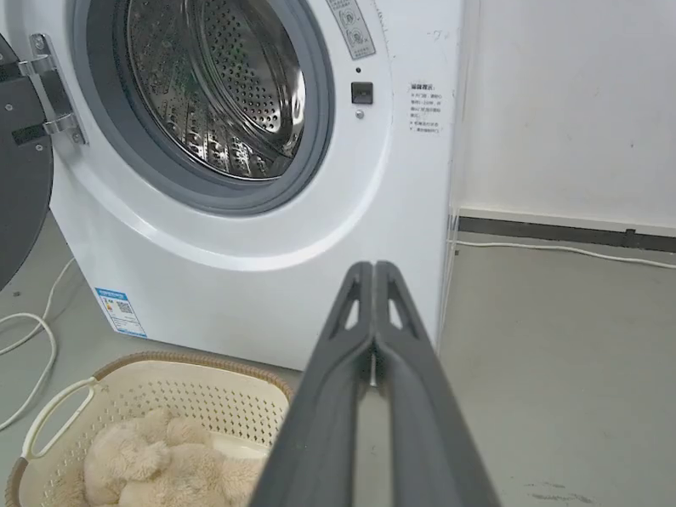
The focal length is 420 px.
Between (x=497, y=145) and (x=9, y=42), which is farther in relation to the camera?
(x=497, y=145)

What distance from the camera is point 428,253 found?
492 millimetres

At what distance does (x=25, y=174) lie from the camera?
54.5 centimetres

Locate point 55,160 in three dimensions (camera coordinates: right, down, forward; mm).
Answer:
(-404, -134, 615)

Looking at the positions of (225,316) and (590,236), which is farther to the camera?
(590,236)

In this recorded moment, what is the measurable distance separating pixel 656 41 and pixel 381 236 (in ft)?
2.265

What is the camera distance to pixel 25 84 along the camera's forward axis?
52.1 cm

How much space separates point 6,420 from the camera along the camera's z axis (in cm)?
71.8

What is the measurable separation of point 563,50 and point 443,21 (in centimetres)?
58.6

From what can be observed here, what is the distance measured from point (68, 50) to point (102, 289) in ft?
1.307

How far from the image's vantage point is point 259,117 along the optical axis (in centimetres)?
76.1

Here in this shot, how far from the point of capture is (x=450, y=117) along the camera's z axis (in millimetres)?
396

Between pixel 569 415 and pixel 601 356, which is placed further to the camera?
pixel 601 356

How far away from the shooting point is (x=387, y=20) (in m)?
0.367

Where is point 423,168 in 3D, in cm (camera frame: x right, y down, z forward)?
(9.0, -9.0, 43.3)

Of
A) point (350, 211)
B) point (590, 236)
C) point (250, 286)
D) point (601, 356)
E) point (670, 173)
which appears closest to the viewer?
point (350, 211)

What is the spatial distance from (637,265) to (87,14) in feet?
3.601

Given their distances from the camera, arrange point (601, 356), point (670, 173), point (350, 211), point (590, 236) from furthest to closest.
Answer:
point (590, 236) → point (670, 173) → point (601, 356) → point (350, 211)

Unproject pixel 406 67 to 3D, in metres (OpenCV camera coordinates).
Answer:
(0.063, -0.173, 0.383)

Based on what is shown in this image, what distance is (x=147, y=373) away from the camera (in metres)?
0.615

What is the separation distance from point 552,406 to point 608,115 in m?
0.593

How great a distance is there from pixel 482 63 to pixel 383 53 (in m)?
0.540

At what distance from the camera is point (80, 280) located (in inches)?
41.00
